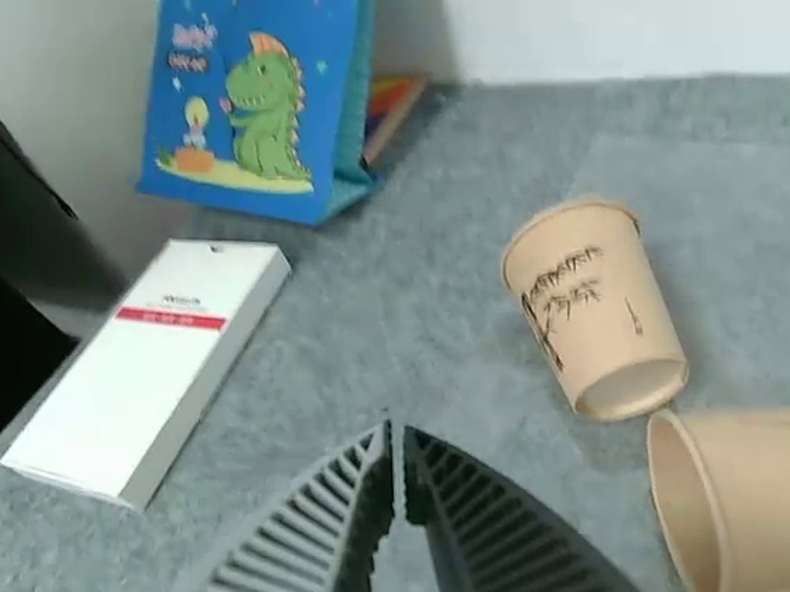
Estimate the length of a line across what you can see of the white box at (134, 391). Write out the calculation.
True size: about 18.5 cm
Edges: (69, 486), (238, 241)
Size in pixels = sqrt((238 - 69)^2 + (486 - 241)^2) = 298 px
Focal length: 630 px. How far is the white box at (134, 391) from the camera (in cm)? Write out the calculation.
Distance from the camera = focal length * true size / size in pixels = 630 * 18.5 / 298 = 39.1 cm
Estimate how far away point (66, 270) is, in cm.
105.2
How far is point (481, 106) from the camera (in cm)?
50.5
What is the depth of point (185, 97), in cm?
47.5
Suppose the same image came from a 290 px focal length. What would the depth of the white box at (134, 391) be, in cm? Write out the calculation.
Distance from the camera = focal length * true size / size in pixels = 290 * 18.5 / 298 = 18.0 cm
